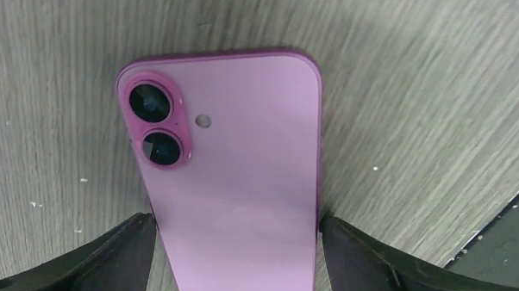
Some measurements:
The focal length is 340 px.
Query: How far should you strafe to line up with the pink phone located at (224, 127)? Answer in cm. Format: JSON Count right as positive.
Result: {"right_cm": -0.5}
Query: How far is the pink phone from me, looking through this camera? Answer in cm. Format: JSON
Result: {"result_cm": 11.8}
